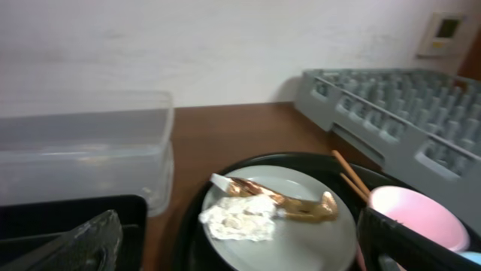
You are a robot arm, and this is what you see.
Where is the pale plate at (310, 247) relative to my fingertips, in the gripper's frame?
8.2 centimeters right / 17.3 centimeters down / 13.0 centimeters forward
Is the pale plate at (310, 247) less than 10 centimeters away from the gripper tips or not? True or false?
false
